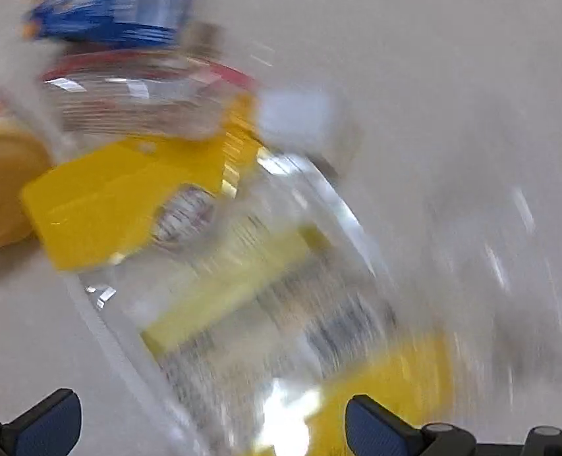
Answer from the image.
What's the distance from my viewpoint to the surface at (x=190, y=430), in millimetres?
Looks like 223 mm.
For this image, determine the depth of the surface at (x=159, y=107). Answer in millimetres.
Its depth is about 267 mm.
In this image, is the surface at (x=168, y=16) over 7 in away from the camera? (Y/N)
Y
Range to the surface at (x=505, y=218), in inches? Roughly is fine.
Close to 10 in.
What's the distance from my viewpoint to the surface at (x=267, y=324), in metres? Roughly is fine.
I'd say 0.22 m.
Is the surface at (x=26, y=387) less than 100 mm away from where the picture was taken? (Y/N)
N
